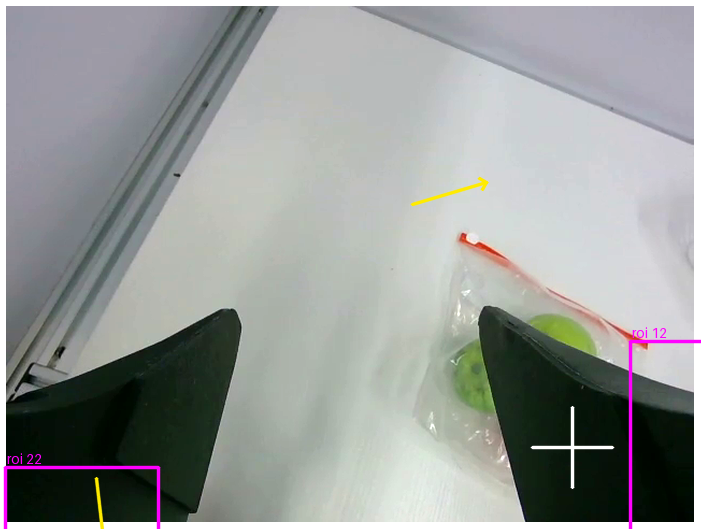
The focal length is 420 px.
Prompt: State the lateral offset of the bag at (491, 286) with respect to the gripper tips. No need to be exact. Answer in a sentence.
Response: Measured left/right from the fingertips, the bag at (491, 286) sits 6 in to the right.

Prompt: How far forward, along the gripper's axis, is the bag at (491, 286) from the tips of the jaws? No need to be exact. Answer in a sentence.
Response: The along-axis distance from the fingertips to the bag at (491, 286) works out to 9 in.

